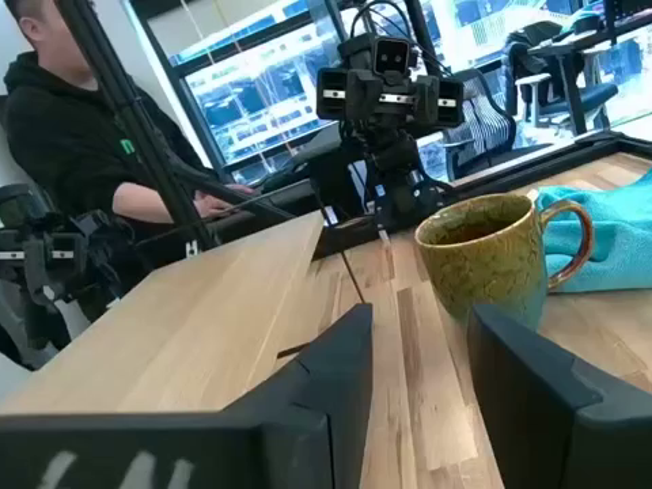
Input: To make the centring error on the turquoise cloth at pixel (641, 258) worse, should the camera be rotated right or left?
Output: left
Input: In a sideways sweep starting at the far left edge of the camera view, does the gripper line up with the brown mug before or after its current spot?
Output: after
